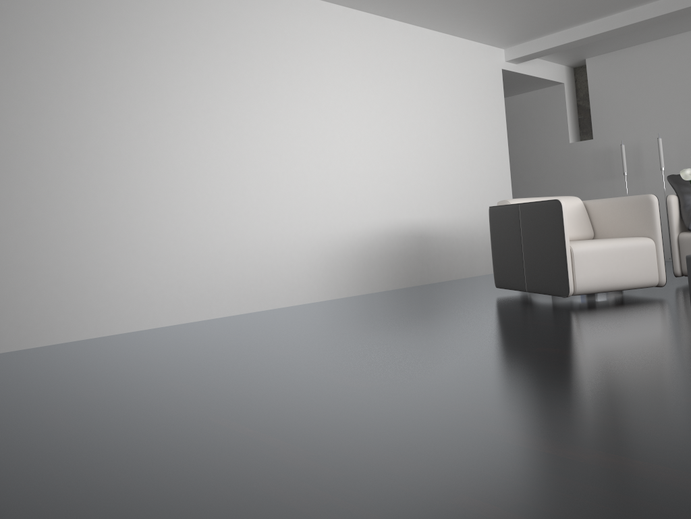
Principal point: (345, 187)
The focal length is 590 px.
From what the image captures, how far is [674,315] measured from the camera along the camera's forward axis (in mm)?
3096

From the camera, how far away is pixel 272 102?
4.60 meters

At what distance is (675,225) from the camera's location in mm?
4389

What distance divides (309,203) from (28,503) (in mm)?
3521

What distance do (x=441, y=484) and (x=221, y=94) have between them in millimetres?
3501

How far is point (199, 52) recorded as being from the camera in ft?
13.9

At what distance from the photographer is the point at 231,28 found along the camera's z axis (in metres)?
4.41

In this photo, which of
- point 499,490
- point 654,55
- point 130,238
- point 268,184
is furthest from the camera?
point 654,55

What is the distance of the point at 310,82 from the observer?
16.0ft

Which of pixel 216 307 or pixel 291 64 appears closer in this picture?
pixel 216 307

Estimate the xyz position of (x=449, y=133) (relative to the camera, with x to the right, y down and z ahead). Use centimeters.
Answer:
(105, -55, 601)

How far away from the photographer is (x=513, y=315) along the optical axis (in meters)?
3.43

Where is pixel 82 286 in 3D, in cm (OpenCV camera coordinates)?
(-157, 59, 355)

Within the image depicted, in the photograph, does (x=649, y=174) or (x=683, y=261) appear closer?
(x=683, y=261)

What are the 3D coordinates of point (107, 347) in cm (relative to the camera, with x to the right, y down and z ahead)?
(-128, 86, 320)

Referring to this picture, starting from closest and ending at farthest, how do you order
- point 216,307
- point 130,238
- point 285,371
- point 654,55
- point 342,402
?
point 342,402
point 285,371
point 130,238
point 216,307
point 654,55

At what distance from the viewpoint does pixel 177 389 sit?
2.20 m

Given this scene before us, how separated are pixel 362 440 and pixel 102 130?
113 inches

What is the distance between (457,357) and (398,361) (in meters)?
0.25

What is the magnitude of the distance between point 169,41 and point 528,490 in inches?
144

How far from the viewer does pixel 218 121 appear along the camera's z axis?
14.0ft

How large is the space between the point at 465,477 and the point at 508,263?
312 centimetres

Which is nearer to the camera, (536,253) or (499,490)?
(499,490)
